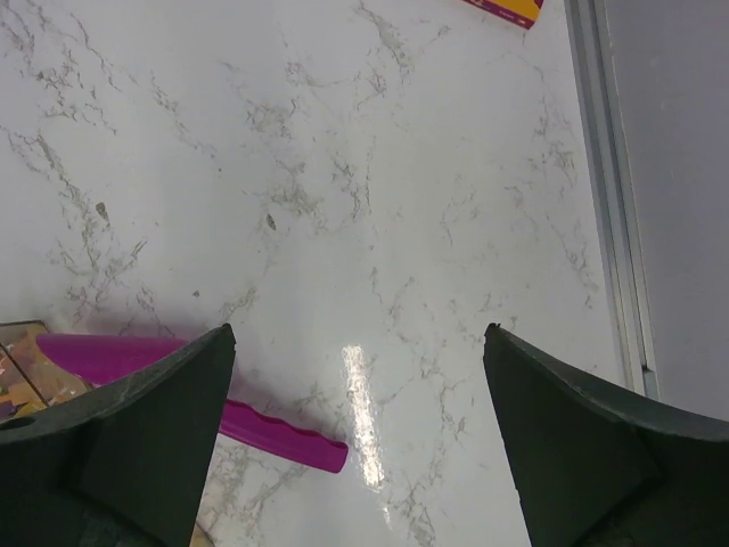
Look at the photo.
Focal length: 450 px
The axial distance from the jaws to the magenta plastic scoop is 65 mm.
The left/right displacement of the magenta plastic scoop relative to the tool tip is 169 mm to the left.
